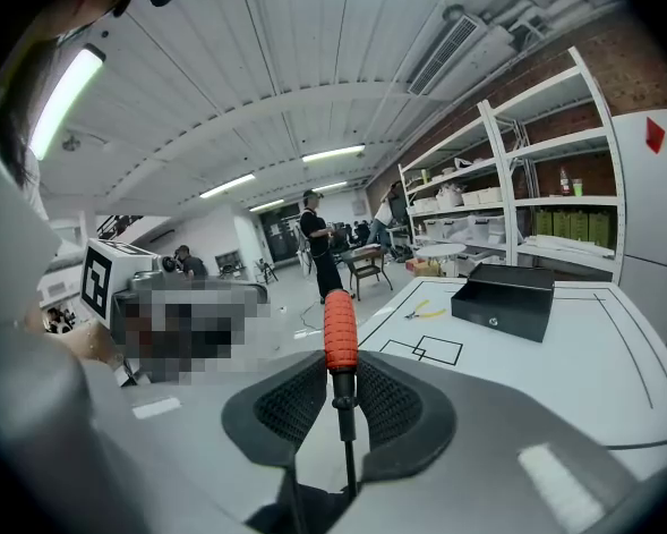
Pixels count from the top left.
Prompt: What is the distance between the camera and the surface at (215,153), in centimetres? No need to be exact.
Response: Somewhere near 237 cm.

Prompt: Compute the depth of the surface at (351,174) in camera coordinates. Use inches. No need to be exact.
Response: The surface at (351,174) sits about 217 in away.

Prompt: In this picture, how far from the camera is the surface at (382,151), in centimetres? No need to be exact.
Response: About 421 cm from the camera.

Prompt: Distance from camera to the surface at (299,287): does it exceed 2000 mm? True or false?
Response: true

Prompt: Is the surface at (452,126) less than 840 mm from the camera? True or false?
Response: false

